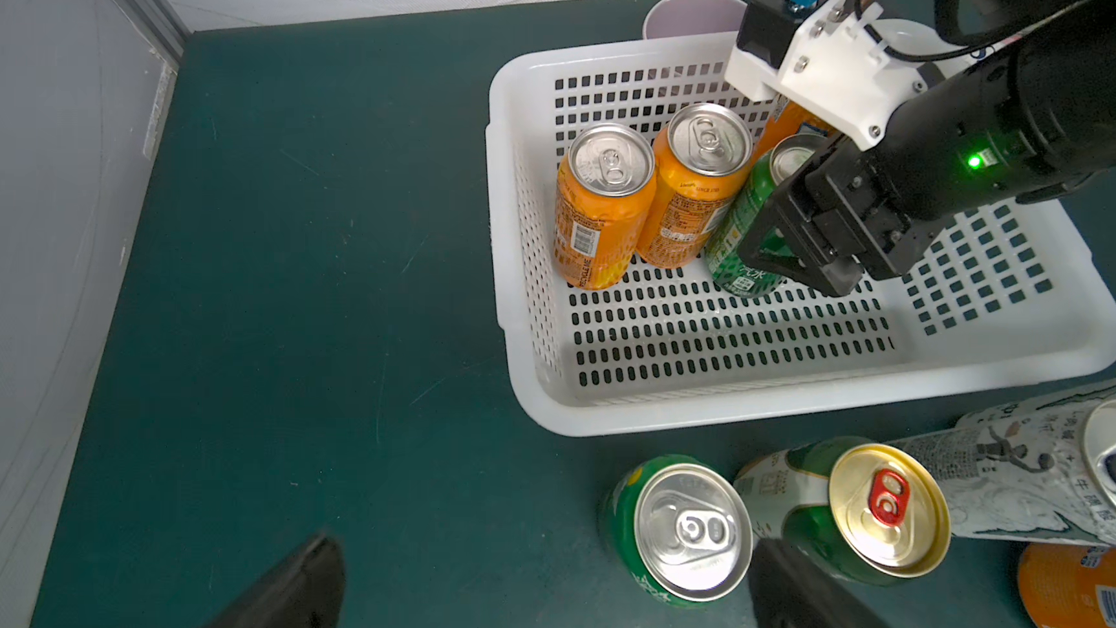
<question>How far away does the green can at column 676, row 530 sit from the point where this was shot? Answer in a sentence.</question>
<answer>The range from the camera to the green can at column 676, row 530 is 0.200 meters.</answer>
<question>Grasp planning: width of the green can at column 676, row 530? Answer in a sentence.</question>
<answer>The green can at column 676, row 530 has a width of 0.061 meters.</answer>
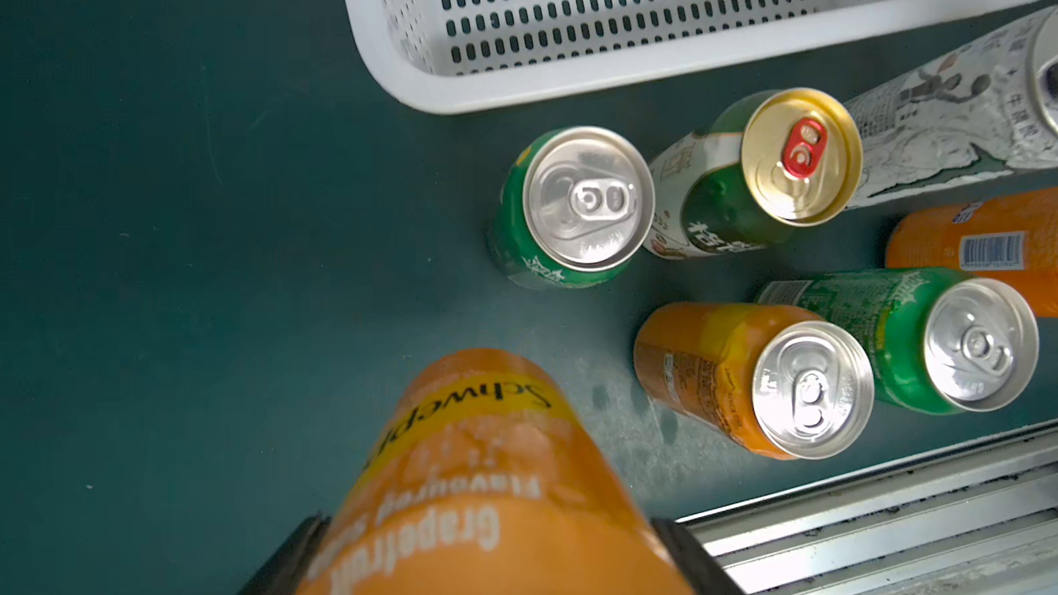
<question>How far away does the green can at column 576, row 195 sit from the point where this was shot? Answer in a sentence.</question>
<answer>The range from the camera to the green can at column 576, row 195 is 0.178 meters.</answer>
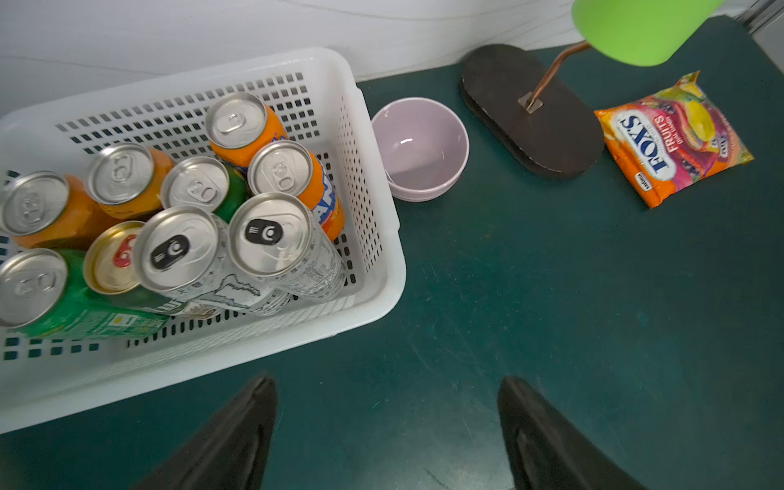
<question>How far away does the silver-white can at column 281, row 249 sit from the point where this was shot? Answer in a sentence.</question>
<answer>The range from the camera to the silver-white can at column 281, row 249 is 0.178 meters.</answer>
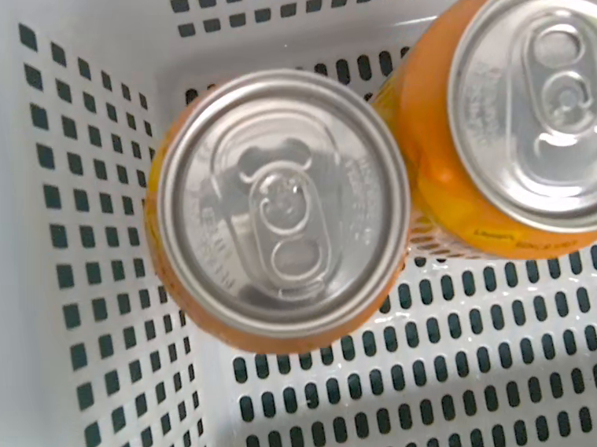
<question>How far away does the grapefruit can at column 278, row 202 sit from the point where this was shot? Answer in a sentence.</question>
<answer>The range from the camera to the grapefruit can at column 278, row 202 is 0.115 meters.</answer>
